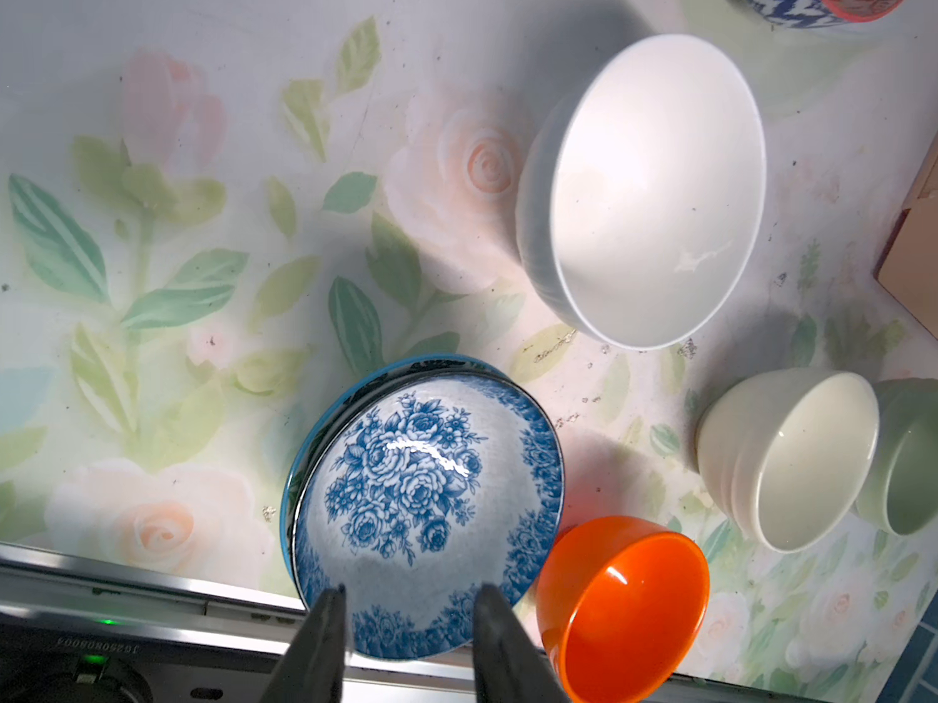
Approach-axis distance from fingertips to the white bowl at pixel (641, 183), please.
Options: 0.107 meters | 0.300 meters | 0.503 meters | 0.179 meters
0.179 meters
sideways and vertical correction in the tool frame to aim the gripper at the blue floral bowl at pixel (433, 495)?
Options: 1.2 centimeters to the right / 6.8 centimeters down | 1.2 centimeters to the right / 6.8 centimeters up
1.2 centimeters to the right / 6.8 centimeters down
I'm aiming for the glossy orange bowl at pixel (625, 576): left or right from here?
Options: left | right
right
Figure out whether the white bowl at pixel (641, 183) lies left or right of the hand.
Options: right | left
right
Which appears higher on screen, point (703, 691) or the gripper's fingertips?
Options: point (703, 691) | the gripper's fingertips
the gripper's fingertips
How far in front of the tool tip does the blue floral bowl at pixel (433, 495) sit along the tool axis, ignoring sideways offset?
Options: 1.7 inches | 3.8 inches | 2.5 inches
3.8 inches
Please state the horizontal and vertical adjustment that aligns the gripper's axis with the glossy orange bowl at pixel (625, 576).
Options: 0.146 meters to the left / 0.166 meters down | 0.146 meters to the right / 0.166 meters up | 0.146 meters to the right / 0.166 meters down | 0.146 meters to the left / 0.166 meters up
0.146 meters to the right / 0.166 meters down
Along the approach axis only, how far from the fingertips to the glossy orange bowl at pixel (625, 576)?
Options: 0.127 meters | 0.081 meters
0.127 meters
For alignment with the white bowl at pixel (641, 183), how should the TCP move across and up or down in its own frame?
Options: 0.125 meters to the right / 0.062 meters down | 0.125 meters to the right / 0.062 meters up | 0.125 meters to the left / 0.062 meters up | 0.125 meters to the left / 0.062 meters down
0.125 meters to the right / 0.062 meters up
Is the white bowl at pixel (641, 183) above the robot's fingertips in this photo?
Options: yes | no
yes
